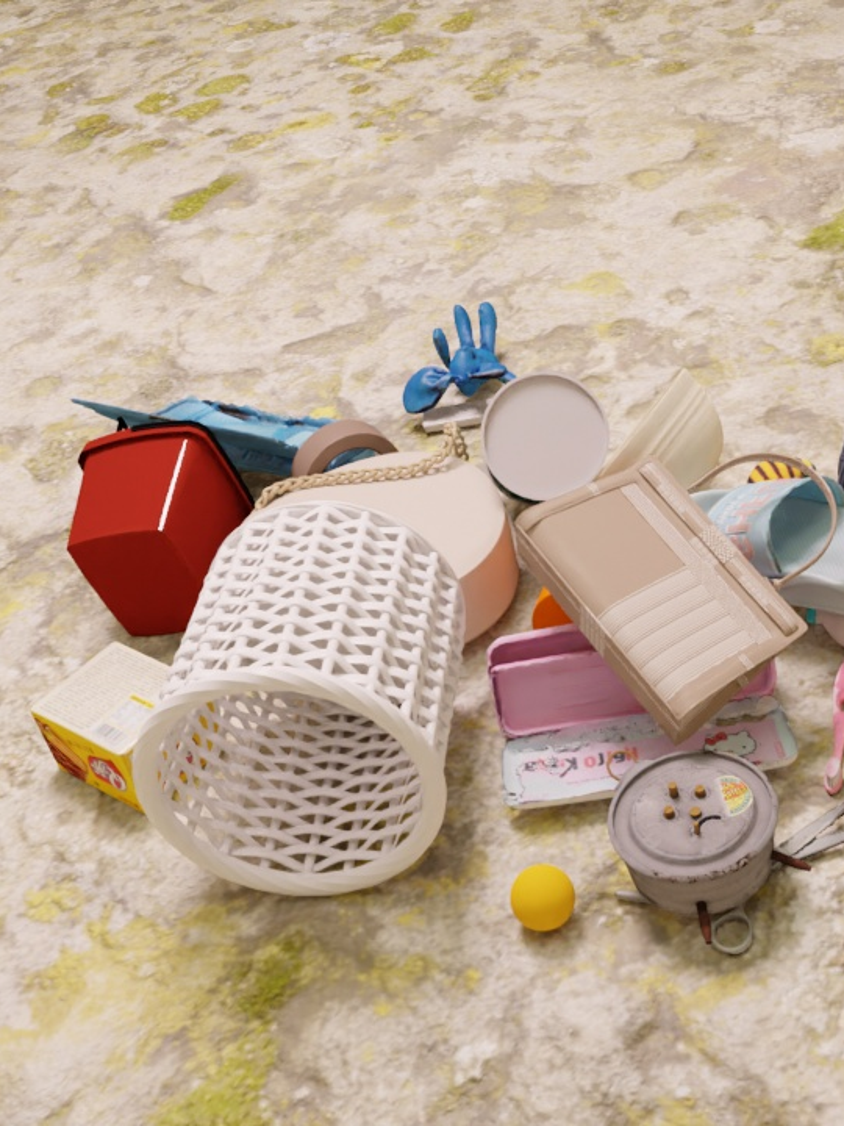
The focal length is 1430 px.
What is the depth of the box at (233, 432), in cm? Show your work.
Endpoints: (74, 401), (376, 450)
Actual span ≈ 28.1 cm
Span in the image = √((376 − 74)² + (450 − 401)²) = 306 px
Depth = focal length × actual span / span in the image = 1430 × 28.1 / 306 = 131.3 cm
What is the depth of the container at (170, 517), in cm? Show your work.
Endpoints: (159, 422), (159, 636)
Actual span ≈ 17.8 cm
Span in the image = 636 − 422 = 214 px
Depth = focal length × actual span / span in the image = 1430 × 17.8 / 214 = 118.9 cm
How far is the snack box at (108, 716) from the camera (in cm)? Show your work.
Endpoints: (118, 642), (90, 786)
Actual span ≈ 10.6 cm
Span in the image = √((118 − 90)² + (786 − 642)²) = 147 px
Depth = focal length × actual span / span in the image = 1430 × 10.6 / 147 = 103.1 cm
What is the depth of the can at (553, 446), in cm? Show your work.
Endpoints: (481, 438), (609, 438)
Actual span ≈ 10.5 cm
Span in the image = 609 − 481 = 128 px
Depth = focal length × actual span / span in the image = 1430 × 10.5 / 128 = 117.3 cm
